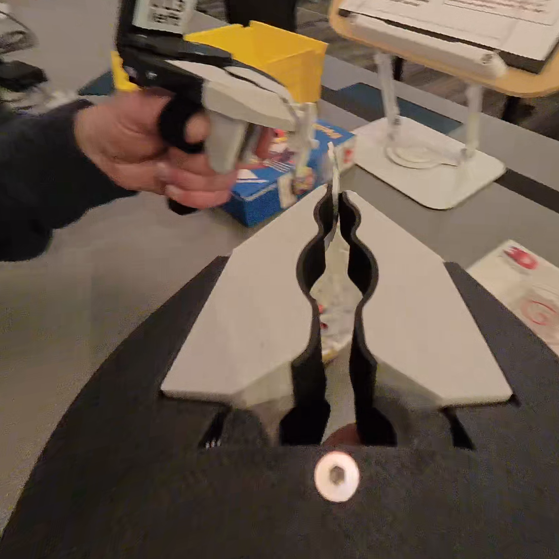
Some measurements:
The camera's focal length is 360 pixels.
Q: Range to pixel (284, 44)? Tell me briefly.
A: The z-distance from the camera to pixel (284, 44) is 63.0 centimeters.
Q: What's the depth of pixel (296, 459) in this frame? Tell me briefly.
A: From where the picture was taken, pixel (296, 459) is about 5.6 centimeters away.
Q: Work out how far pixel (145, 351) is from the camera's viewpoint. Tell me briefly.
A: In camera coordinates, pixel (145, 351) has a depth of 7.9 centimeters.
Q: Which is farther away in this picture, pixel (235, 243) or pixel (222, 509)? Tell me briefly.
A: Between pixel (235, 243) and pixel (222, 509), the greater distance from the camera belongs to pixel (235, 243).
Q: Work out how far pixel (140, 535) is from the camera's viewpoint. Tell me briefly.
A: Along the camera's viewing axis, pixel (140, 535) is 5.3 centimeters out.
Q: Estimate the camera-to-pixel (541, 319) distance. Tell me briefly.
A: The camera is separated from pixel (541, 319) by 31.9 centimeters.
